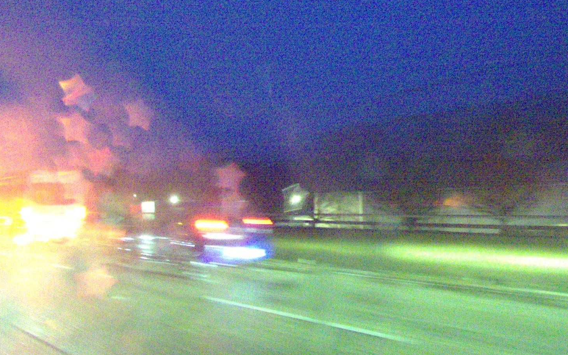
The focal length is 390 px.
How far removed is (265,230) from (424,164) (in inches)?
1205

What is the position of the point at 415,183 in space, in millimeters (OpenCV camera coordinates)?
(11629, 592, 35660)

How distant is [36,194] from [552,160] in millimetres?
32246

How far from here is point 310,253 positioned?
895cm

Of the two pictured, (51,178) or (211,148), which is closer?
(51,178)

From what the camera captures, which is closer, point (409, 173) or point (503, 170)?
point (503, 170)

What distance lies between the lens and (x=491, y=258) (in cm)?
684

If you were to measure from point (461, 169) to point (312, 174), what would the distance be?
1576 centimetres

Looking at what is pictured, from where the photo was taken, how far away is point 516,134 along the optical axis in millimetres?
30657

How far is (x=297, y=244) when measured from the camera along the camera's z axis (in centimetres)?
919

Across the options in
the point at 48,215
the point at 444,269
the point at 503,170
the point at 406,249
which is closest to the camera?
the point at 444,269

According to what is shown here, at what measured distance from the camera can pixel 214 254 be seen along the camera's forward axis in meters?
6.99

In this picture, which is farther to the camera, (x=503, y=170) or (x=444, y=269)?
(x=503, y=170)

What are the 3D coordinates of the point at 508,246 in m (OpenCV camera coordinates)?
(3.73, 1.13, 6.75)

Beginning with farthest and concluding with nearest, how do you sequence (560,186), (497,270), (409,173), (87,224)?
1. (560,186)
2. (409,173)
3. (87,224)
4. (497,270)

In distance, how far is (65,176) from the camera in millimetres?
12919

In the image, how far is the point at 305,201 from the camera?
43.8 meters

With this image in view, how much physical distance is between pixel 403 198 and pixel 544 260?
29.0m

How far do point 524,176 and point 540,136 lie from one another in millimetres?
3489

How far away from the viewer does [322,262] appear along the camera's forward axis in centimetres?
861

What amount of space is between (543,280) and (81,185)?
13322 mm

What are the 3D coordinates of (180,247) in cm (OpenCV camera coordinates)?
(-208, 136, 760)

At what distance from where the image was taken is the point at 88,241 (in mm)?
14943
